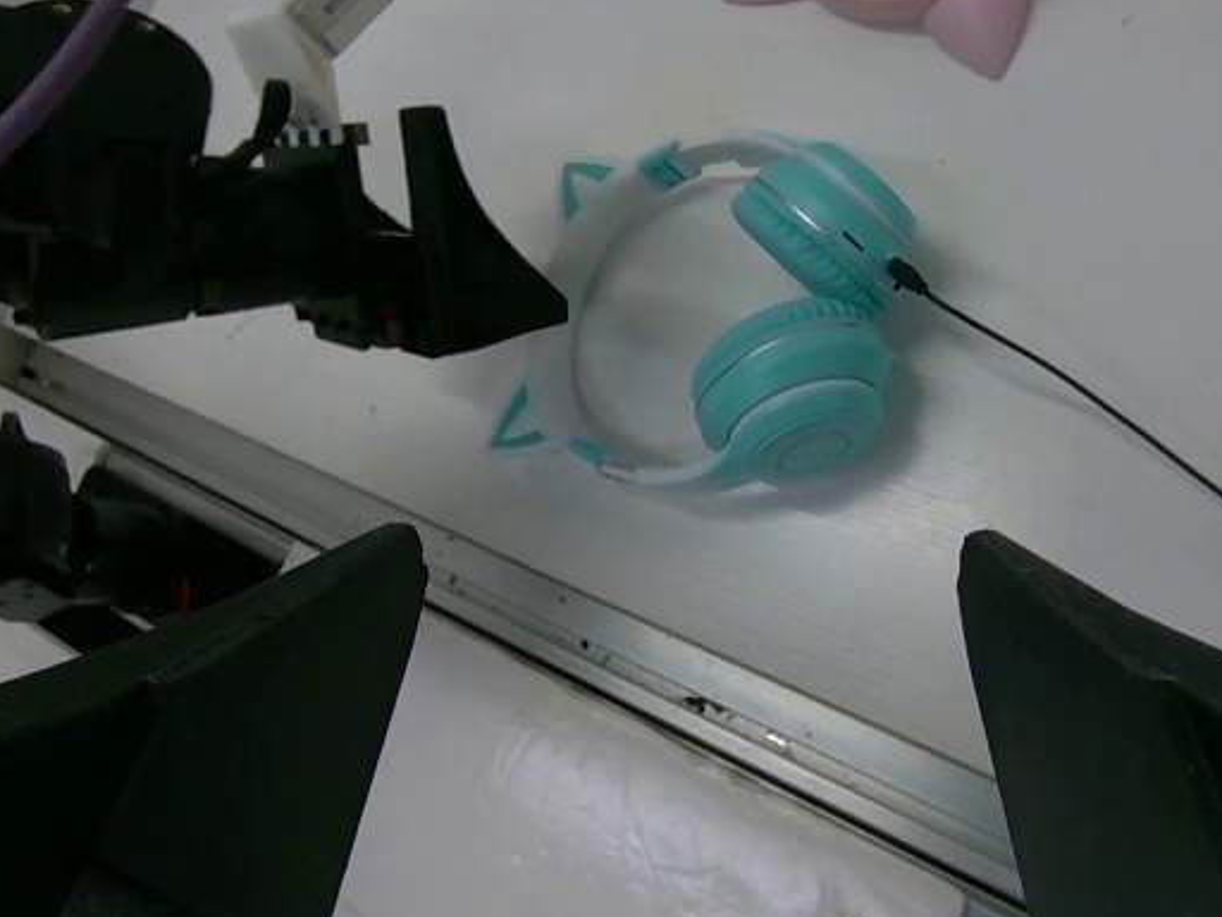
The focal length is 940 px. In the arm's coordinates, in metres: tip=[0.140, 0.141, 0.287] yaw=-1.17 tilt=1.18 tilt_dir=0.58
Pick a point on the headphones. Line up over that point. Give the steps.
Headphones: pixel (764, 340)
Going straight down, the gripper lands at: (980, 638)
Gap right in the image ≈ -0.064 m
Gap up in the image ≈ 0.115 m
Image right, in the arm's axes = (cos(yaw), sin(yaw)) = (cos(-1.17), sin(-1.17)) = (0.390, -0.921)
Image up, in the arm's axes = (-sin(yaw), cos(yaw)) = (0.921, 0.390)
Move = gap right × image right + gap up × image up = -0.064 × (0.390, -0.921) + 0.115 × (0.921, 0.390) = (0.081, 0.104) m
Target = tip + move = (0.140, 0.141) + (0.081, 0.104) = (0.221, 0.245) m
Length of the move = √(0.081² + 0.104²) = 0.132 m
Already lined up (within 0.02 m)? 0.132 ≥ 0.02, so no
